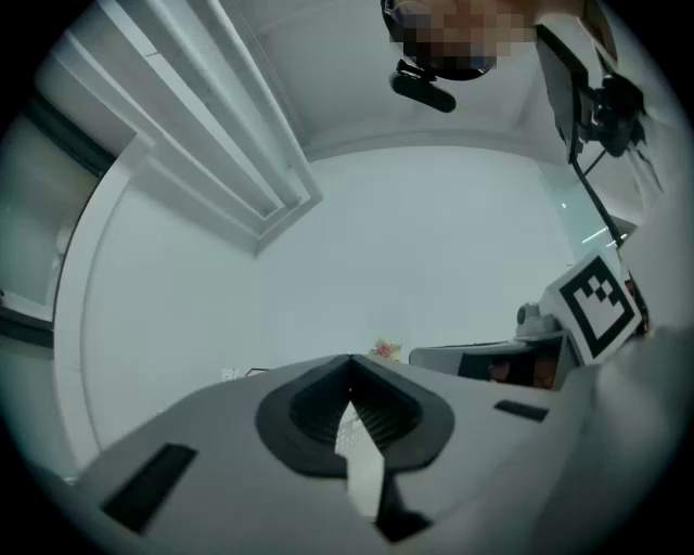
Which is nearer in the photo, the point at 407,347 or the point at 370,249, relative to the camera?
the point at 407,347

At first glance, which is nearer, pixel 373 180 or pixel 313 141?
pixel 373 180

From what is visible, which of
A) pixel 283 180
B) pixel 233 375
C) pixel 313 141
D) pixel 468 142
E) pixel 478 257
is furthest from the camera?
pixel 313 141

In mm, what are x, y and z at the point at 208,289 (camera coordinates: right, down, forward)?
(-790, 80, 757)

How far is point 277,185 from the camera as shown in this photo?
0.97 m

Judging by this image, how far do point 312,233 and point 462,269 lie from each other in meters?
0.95

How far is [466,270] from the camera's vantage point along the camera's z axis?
0.79 meters

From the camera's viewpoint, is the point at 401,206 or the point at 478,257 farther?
the point at 401,206

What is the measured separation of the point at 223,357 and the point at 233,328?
0.19 metres

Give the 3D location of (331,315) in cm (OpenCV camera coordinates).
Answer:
(-9.8, 22.4, 89.3)

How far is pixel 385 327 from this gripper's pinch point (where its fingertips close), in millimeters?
756

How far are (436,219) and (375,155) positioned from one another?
77.0 cm

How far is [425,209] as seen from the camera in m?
0.94

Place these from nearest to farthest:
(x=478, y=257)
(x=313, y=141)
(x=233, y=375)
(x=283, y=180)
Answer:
1. (x=233, y=375)
2. (x=478, y=257)
3. (x=283, y=180)
4. (x=313, y=141)

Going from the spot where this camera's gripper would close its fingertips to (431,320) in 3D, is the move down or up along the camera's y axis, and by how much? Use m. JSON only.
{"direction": "down", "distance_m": 0.174}

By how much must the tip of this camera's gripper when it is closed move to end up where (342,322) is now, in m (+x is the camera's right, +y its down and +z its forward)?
(-0.044, 0.201, 0.759)

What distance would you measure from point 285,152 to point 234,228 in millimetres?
597

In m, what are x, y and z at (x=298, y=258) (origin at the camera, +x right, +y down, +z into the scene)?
(-0.328, -0.114, 1.044)

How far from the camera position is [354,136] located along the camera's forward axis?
1454 mm

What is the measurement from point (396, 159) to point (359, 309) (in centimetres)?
116.9

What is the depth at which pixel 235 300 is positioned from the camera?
951 mm

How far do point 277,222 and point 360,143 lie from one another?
1.16m

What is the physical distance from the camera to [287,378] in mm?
73

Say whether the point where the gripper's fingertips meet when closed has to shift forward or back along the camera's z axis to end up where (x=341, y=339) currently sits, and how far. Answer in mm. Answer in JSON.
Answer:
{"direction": "forward", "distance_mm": 735}

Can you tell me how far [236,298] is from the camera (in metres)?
0.96

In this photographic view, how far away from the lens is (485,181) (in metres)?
0.89

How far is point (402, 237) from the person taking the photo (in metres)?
0.92
